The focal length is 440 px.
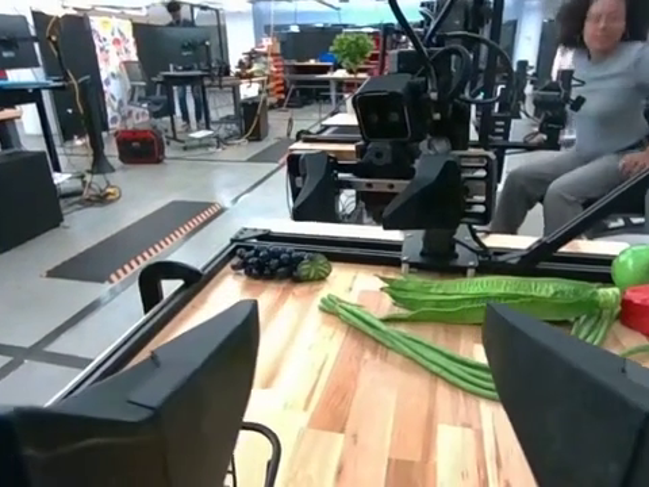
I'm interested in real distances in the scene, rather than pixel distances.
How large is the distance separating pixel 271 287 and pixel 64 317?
192.8 cm

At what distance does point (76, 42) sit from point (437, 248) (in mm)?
4344

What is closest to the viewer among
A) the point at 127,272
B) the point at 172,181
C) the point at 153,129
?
the point at 127,272

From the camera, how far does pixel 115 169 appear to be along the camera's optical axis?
465.6 cm

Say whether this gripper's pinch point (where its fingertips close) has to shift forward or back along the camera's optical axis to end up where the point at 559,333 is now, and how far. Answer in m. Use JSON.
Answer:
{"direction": "back", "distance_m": 0.025}

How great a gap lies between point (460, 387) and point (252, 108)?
17.921 feet

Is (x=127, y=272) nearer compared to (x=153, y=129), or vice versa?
(x=127, y=272)

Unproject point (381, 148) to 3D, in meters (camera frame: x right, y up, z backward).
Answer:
(0.049, 0.081, -0.371)

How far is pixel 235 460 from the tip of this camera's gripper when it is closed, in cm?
35.1

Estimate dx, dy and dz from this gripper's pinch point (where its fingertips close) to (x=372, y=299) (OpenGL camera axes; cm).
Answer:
(5.8, -6.3, -53.9)

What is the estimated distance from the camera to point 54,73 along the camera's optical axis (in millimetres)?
3793

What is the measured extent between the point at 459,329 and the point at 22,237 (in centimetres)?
327.6

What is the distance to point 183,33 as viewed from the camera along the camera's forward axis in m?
4.994

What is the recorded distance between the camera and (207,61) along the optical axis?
516.8 cm

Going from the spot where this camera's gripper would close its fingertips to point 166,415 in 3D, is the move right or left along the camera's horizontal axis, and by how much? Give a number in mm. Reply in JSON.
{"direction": "left", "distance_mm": 36}

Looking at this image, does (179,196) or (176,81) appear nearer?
(179,196)

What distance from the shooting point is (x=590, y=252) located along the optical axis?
0.735 metres

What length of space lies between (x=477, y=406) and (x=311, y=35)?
519.6 cm

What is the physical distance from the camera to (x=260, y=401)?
46.5 centimetres

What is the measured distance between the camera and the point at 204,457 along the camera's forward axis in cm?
7.4

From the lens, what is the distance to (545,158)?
180.6 centimetres

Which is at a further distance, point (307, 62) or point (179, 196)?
point (307, 62)

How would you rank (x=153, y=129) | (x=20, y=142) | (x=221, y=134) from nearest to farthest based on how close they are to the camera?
(x=20, y=142) → (x=153, y=129) → (x=221, y=134)

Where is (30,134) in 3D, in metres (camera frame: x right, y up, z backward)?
(-2.479, 0.918, -3.766)

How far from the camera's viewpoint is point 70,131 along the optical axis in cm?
404.9

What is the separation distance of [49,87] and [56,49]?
14.05 inches

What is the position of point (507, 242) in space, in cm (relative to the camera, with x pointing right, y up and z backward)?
(33.7, 0.1, -79.2)
